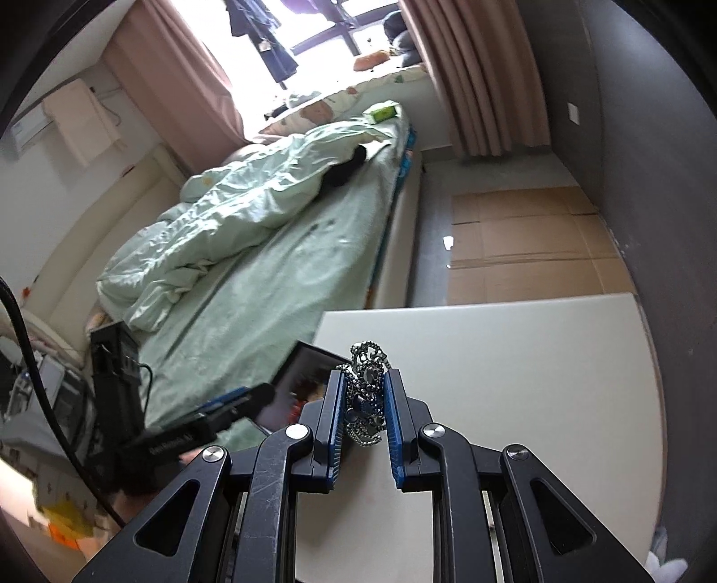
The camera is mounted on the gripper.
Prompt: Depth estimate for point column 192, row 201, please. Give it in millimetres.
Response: Roughly 1244 millimetres.

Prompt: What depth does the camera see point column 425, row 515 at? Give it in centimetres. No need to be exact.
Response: It's roughly 20 centimetres from the lens.

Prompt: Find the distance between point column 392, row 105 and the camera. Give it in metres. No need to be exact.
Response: 0.99 metres, roughly.

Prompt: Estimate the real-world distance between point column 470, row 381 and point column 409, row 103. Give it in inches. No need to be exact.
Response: The distance is about 63 inches.

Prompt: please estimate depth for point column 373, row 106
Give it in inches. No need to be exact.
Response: The camera is 41 inches from point column 373, row 106.

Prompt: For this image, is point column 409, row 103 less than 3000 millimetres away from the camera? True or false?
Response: True

